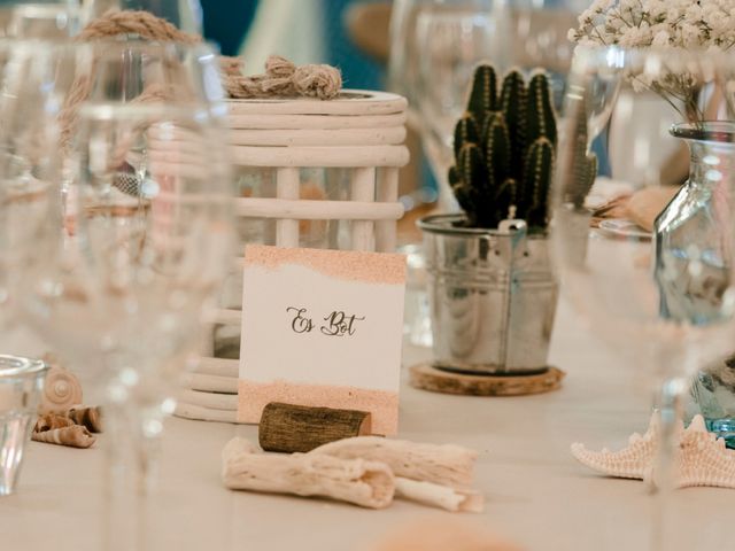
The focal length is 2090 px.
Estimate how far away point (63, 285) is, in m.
0.83
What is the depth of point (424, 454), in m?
1.00
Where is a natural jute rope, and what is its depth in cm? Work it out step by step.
Location: (231, 69)
Endpoints: (75, 39), (341, 80)
Apparent span = √((341 - 75)² + (80 - 39)²) = 269 px
Actual span ≈ 14.8 cm
Depth = focal length × actual span / apparent span = 2090 × 14.8 / 269 = 115.0 cm
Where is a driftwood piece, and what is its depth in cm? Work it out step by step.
Location: (307, 475)
Endpoints: (224, 464), (394, 487)
Apparent span = √((394 - 224)² + (487 - 464)²) = 172 px
Actual span ≈ 8.1 cm
Depth = focal length × actual span / apparent span = 2090 × 8.1 / 172 = 98.4 cm
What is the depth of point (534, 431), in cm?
113.7
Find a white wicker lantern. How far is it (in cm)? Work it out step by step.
Location: (303, 202)
Endpoints: (186, 416), (363, 92)
Apparent span = √((363 - 186)² + (416 - 92)²) = 369 px
Actual span ≈ 20.0 cm
Depth = focal length × actual span / apparent span = 2090 × 20.0 / 369 = 113.3 cm
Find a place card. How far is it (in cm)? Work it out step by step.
Location: (320, 332)
Endpoints: (256, 245), (394, 433)
Apparent span = √((394 - 256)² + (433 - 245)²) = 233 px
Actual span ≈ 12.2 cm
Depth = focal length × actual span / apparent span = 2090 × 12.2 / 233 = 109.4 cm
